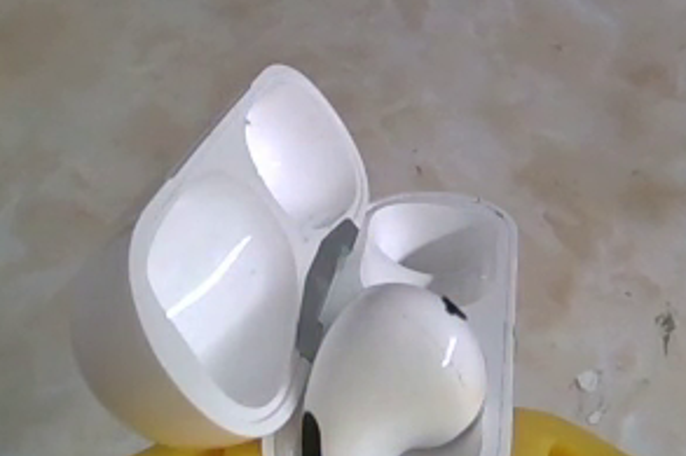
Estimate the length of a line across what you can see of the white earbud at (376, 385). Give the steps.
Real size ≈ 1.4 cm
Edges: (315, 365), (473, 418)
Apparent size = √((473 − 315)² + (418 − 365)²) = 167 px
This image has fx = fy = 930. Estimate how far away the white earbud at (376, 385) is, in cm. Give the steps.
Distance = focal length × real size / apparent size = 930 × 1.4 / 167 = 7.8 cm
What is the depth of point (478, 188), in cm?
31.3
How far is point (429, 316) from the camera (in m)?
0.075
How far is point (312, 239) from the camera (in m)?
0.102
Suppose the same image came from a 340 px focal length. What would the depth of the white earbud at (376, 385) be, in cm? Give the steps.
Distance = focal length × real size / apparent size = 340 × 1.4 / 167 = 2.9 cm
